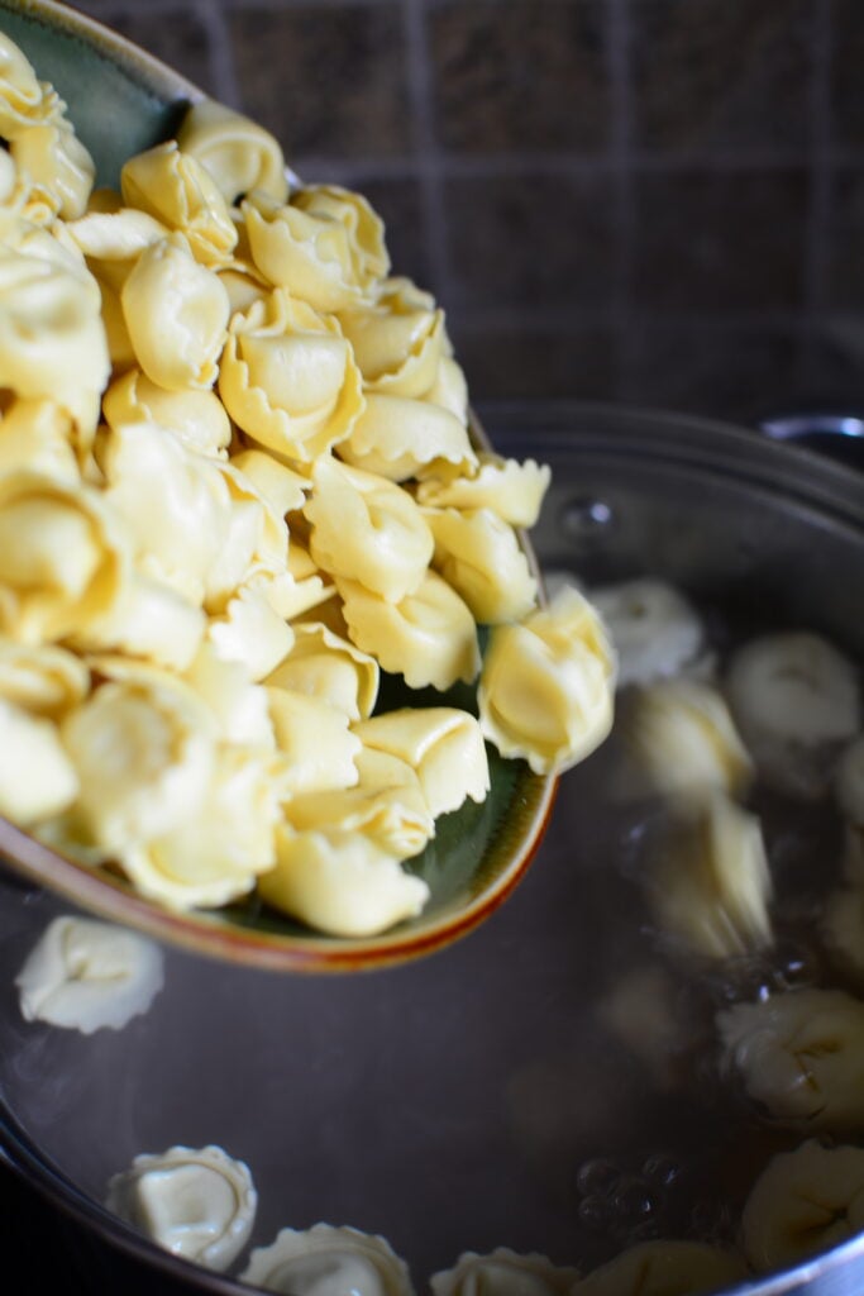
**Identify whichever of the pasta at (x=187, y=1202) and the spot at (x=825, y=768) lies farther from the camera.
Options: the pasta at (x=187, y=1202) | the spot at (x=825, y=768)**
the spot at (x=825, y=768)

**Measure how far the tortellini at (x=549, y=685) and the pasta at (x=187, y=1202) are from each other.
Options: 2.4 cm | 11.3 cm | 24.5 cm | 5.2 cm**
11.3 cm

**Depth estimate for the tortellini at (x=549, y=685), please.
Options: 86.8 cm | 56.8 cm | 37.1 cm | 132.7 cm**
37.1 cm

